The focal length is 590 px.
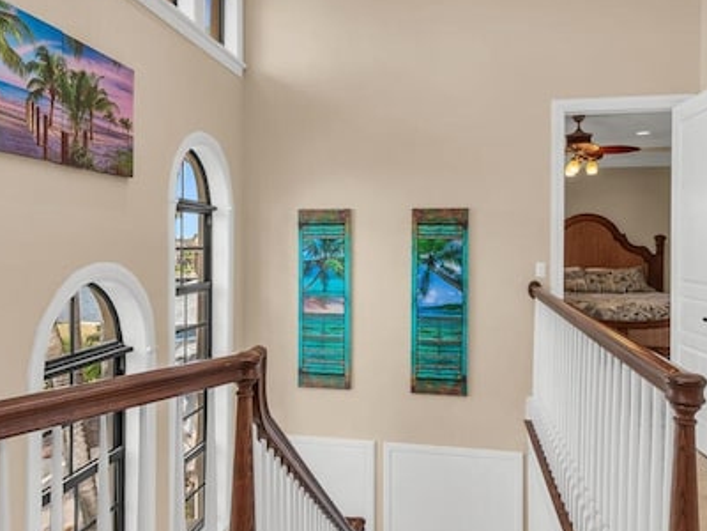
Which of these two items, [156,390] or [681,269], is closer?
[156,390]

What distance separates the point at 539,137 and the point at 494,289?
3.73 feet

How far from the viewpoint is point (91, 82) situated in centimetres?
274

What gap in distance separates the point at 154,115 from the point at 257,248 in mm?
1544

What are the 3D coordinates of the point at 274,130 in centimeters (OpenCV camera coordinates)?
(-62, -106, 461)

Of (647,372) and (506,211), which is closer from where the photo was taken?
(647,372)

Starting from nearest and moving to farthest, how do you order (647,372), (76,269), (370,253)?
(647,372) → (76,269) → (370,253)

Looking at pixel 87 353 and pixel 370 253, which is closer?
pixel 87 353

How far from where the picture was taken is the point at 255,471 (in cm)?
149

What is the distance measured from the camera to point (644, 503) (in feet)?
4.79

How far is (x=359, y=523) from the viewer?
359 cm

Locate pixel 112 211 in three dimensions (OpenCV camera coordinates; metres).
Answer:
(-1.21, -0.27, 2.94)

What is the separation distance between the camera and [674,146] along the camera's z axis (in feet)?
13.1

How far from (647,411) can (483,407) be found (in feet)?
9.72

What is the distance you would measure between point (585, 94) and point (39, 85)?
11.3 ft

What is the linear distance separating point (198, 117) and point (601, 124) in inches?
170

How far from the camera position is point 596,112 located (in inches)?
164

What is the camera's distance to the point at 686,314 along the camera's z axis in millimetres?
3731

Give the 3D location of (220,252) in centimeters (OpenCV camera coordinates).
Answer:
(-100, -10, 440)

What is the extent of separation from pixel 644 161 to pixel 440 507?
6.25 metres

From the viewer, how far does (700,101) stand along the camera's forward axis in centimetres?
356

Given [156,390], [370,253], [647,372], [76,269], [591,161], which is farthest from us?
[591,161]

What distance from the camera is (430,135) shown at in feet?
14.3
